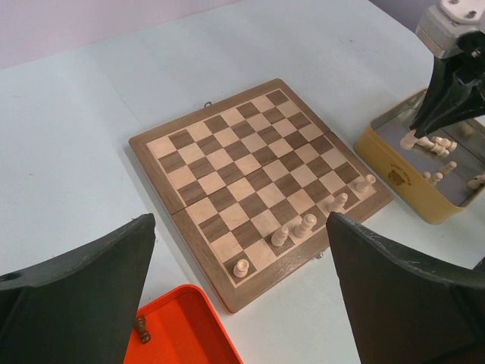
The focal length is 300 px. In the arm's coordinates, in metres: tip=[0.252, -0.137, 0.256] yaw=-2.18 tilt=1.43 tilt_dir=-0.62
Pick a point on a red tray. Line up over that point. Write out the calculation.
Red tray: pixel (184, 326)
Going straight down, the gripper lands at: (227, 301)
Gap right in the picture ≈ -0.047 m
Gap up in the picture ≈ -0.025 m
Picture right, in the arm's axes = (cos(yaw), sin(yaw)) = (cos(-2.18), sin(-2.18)) = (-0.572, -0.820)
Picture up, in the arm's axes = (-sin(yaw), cos(yaw)) = (0.820, -0.572)
Move = gap right × picture right + gap up × picture up = -0.047 × (-0.572, -0.820) + (-0.025) × (0.820, -0.572) = (0.006, 0.053) m
New position = tip + move = (0.252, -0.137) + (0.006, 0.053) = (0.258, -0.084) m
Distance to move = √(0.006² + 0.053²) = 0.053 m
Lined up before the move (within 0.02 m)? 0.053 ≥ 0.02, so no
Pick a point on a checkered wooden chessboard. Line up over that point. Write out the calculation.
Checkered wooden chessboard: pixel (238, 170)
Going straight down, the gripper lands at: (227, 301)
Gap right in the picture ≈ 0.011 m
Gap up in the picture ≈ 0.178 m
Picture right, in the arm's axes = (cos(yaw), sin(yaw)) = (cos(-2.18), sin(-2.18)) = (-0.572, -0.820)
Picture up, in the arm's axes = (-sin(yaw), cos(yaw)) = (0.820, -0.572)
Move = gap right × picture right + gap up × picture up = 0.011 × (-0.572, -0.820) + 0.178 × (0.820, -0.572) = (0.140, -0.111) m
New position = tip + move = (0.252, -0.137) + (0.140, -0.111) = (0.392, -0.248) m
Distance to move = √(0.140² + (-0.111)²) = 0.179 m
Lined up before the move (within 0.02 m)? 0.179 ≥ 0.02, so no
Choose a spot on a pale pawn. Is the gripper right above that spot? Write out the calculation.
Pale pawn: pixel (304, 229)
Going straight down, the gripper lands at: (227, 301)
Gap right in the picture ≈ 0.093 m
Gap up in the picture ≈ 0.080 m
Picture right, in the arm's axes = (cos(yaw), sin(yaw)) = (cos(-2.18), sin(-2.18)) = (-0.572, -0.820)
Picture up, in the arm's axes = (-sin(yaw), cos(yaw)) = (0.820, -0.572)
Move = gap right × picture right + gap up × picture up = 0.093 × (-0.572, -0.820) + 0.080 × (0.820, -0.572) = (0.012, -0.122) m
New position = tip + move = (0.252, -0.137) + (0.012, -0.122) = (0.264, -0.259) m
Distance to move = √(0.012² + (-0.122)²) = 0.123 m
Lined up (within 0.02 m)? 0.123 ≥ 0.02, so no
